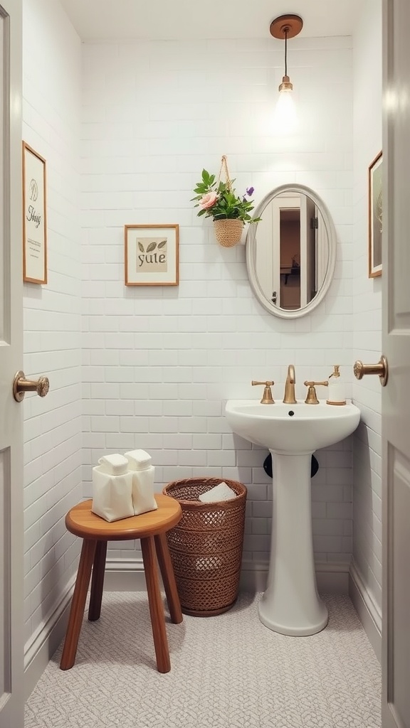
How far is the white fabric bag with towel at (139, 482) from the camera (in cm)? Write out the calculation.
Opposite edges: (137, 449), (148, 512)
Actual size ≈ 24.3 cm
Size in pixels = √((148 − 137)² + (512 − 449)²) = 64 px
Focal length ≈ 540 px
Depth = focal length × actual size ÷ size in pixels = 540 × 24.3 ÷ 64 = 205.0 cm
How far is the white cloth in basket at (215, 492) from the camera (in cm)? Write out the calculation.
Opposite edges: (201, 502), (229, 486)
Actual size ≈ 14.2 cm
Size in pixels = √((229 − 201)² + (502 − 486)²) = 32 px
Depth = focal length × actual size ÷ size in pixels = 540 × 14.2 ÷ 32 = 239.6 cm
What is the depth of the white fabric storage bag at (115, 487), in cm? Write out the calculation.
Opposite edges: (109, 454), (113, 522)
Actual size ≈ 24.7 cm
Size in pixels = √((113 − 109)² + (522 − 454)²) = 68 px
Depth = focal length × actual size ÷ size in pixels = 540 × 24.7 ÷ 68 = 196.1 cm
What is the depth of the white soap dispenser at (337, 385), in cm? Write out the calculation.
Opposite edges: (336, 364), (336, 405)
Actual size ≈ 18.5 cm
Size in pixels = 405 − 364 = 41 px
Depth = focal length × actual size ÷ size in pixels = 540 × 18.5 ÷ 41 = 243.7 cm
